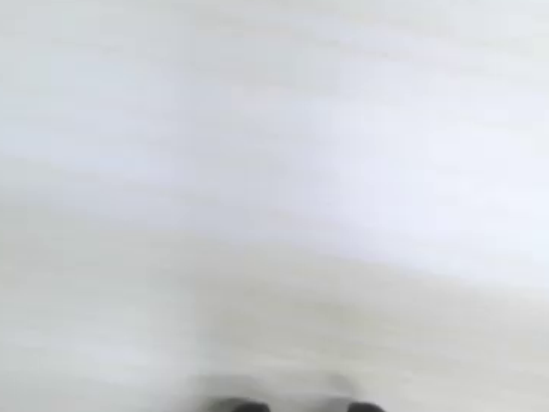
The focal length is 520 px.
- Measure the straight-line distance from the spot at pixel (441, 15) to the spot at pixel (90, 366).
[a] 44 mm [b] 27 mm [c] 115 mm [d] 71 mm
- c
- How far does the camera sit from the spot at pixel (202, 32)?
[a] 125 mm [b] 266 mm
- a
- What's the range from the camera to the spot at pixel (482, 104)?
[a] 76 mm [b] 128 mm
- b
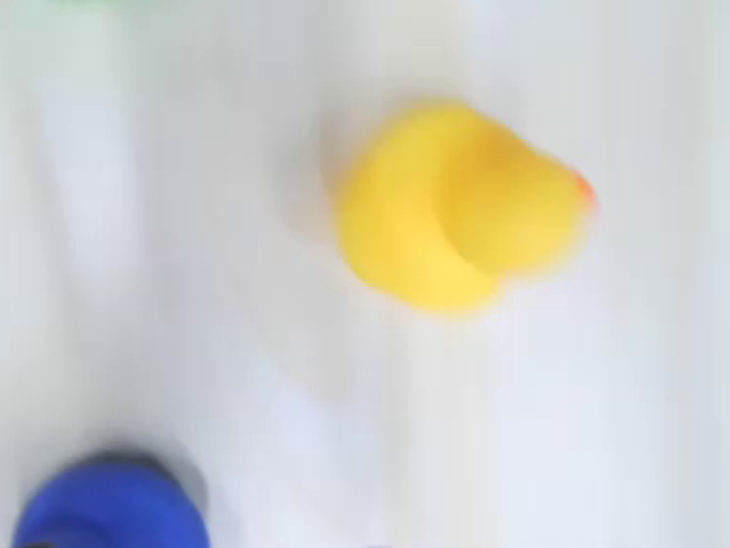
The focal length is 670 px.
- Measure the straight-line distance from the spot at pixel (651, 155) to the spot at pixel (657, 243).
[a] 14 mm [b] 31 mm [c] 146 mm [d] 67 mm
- b
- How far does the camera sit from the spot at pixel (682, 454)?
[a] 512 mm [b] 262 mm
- b
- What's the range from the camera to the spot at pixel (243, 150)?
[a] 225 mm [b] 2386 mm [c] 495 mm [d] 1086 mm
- a
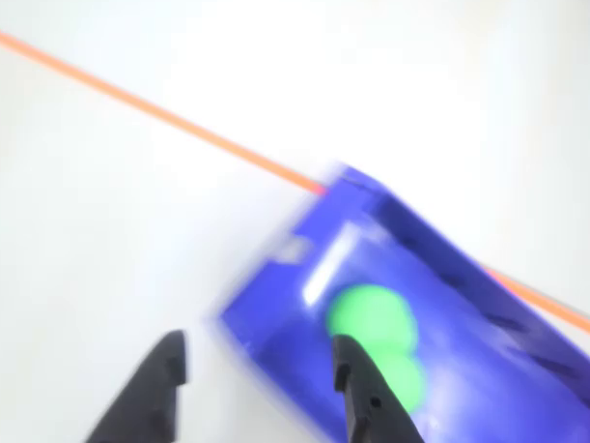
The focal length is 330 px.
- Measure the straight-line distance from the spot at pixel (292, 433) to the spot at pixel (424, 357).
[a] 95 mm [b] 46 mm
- a
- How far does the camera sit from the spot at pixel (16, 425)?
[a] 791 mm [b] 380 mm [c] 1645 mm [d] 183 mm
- d
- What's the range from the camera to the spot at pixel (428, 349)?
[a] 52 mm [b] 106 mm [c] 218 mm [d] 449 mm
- c
